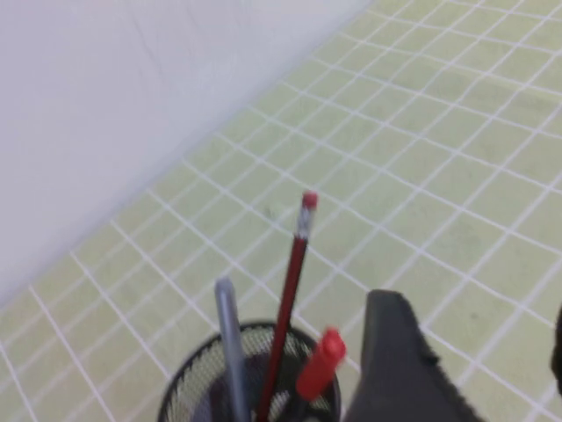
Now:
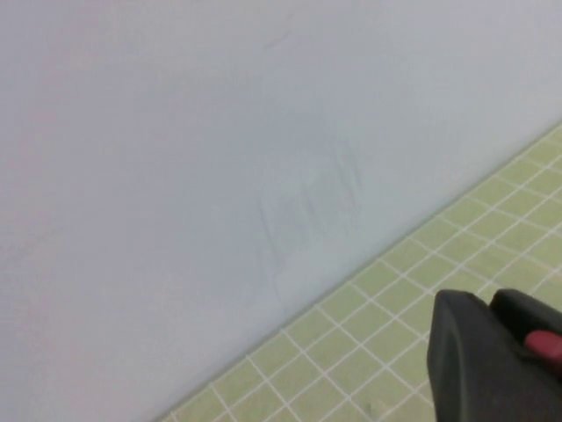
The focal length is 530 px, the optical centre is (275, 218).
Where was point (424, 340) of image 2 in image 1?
[323, 146]
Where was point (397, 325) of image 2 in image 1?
[297, 137]
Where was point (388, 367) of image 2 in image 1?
[288, 173]
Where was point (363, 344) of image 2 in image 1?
[262, 158]
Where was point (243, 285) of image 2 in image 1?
[129, 107]
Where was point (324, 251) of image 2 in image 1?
[218, 71]
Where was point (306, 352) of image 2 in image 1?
[205, 175]
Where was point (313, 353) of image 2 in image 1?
[213, 175]
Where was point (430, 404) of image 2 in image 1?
[327, 198]
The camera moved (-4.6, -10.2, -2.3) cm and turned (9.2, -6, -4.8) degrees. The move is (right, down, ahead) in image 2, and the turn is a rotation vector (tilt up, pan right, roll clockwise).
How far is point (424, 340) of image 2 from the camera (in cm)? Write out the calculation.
In image 1: (323, 146)
Lens distortion: small
Corrected for the turn = (323, 146) rotated by (-9.2, 6, 4.8) degrees = (381, 238)
Disparity in y = 238 − 340 = -102 px
Pixels from centre = 238 − 218 = 20 px
Depth = (focal length × move down − pixels from centre × move ahead) / disparity = (530 × (-10.2) − 20 × (-2.3)) / (-102) = (-5406 − (-46)) / (-102) = -5360 / (-102) = 52.5 cm
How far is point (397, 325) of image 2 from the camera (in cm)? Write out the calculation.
In image 1: (297, 137)
Lens distortion: small
Corrected for the turn = (297, 137) rotated by (-9.2, 6, 4.8) degrees = (356, 227)
Disparity in y = 227 − 325 = -98 px
Pixels from centre = 227 − 218 = 9 px
Depth = (focal length × move down − pixels from centre × move ahead) / disparity = (530 × (-10.2) − 9 × (-2.3)) / (-98) = (-5406 − (-20.7)) / (-98) = -5385.3 / (-98) = 55.0 cm
